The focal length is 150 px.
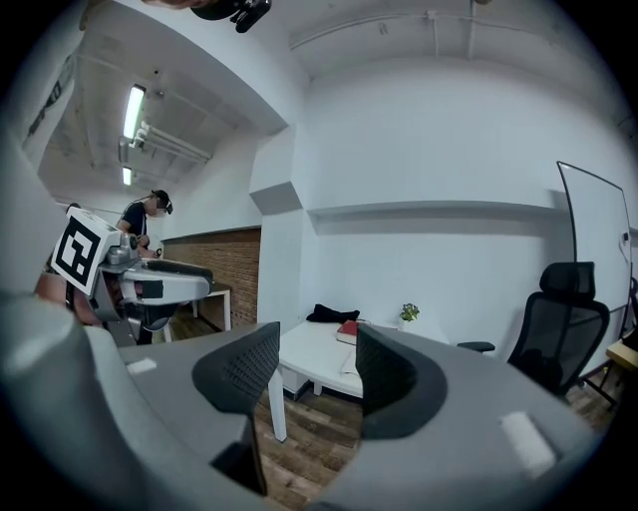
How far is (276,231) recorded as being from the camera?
1.045 m

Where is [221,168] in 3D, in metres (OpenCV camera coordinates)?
(-1.313, -1.154, 1.684)

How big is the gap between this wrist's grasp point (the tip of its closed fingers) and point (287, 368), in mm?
540

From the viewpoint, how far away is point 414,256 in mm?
798

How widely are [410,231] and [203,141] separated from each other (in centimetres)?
333.0

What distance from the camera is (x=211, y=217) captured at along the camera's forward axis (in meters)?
1.668

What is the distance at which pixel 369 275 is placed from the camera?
91.6 centimetres

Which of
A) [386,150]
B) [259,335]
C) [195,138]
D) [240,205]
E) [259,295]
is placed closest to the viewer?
[259,335]

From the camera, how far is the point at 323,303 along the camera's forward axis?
1045 mm

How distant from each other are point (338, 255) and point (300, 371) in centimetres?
72.9

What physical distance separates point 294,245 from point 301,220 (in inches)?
6.60

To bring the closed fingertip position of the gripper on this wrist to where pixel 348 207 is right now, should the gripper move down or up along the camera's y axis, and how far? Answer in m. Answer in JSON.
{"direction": "up", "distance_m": 0.325}

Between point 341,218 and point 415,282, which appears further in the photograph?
point 341,218

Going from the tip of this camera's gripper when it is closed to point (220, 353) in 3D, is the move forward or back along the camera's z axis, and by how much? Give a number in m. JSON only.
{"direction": "back", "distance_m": 0.045}

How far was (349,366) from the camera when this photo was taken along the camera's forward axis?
0.427 meters

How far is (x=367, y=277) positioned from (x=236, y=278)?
4.482ft

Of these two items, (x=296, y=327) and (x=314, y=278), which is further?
(x=314, y=278)

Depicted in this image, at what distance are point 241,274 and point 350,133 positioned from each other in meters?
1.607

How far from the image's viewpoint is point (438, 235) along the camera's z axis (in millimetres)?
736

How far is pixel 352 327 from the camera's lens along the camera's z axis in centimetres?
68.7

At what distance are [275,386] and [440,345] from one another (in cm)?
74.5

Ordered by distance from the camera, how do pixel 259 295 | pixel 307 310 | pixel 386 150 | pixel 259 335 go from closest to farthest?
pixel 259 335
pixel 386 150
pixel 307 310
pixel 259 295

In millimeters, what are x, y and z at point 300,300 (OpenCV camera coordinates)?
(-113, 307, 933)

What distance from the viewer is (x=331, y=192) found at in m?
0.894

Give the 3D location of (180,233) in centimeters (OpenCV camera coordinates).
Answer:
(-266.0, -38.5, 230.5)

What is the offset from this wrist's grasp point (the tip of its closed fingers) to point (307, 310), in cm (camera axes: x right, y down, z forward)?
(-6.7, 34.8, 89.2)

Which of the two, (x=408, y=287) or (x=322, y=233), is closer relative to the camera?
(x=408, y=287)
